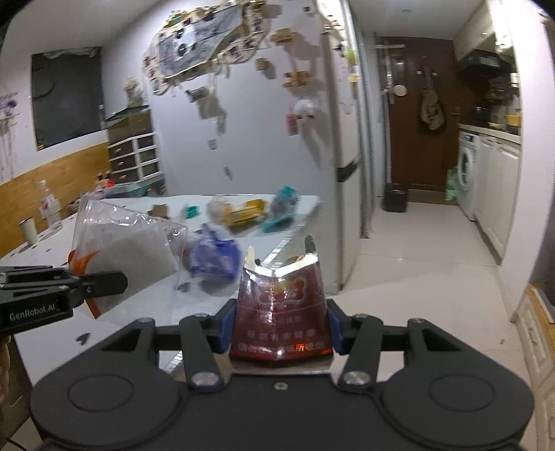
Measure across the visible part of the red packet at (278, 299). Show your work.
True size: about 4.5 cm
Edge pixels: (237, 305), (324, 294)
Size in the image = sqrt((324 - 237)^2 + (305 - 294)^2) = 88 px
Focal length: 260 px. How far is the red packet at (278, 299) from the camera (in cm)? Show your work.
Distance from the camera = focal length * true size / size in the image = 260 * 4.5 / 88 = 13.3 cm
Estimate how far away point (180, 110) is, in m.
1.312
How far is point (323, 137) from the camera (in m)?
1.090
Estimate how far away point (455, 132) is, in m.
2.344
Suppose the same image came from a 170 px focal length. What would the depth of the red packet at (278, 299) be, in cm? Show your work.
Distance from the camera = focal length * true size / size in the image = 170 * 4.5 / 88 = 8.7 cm
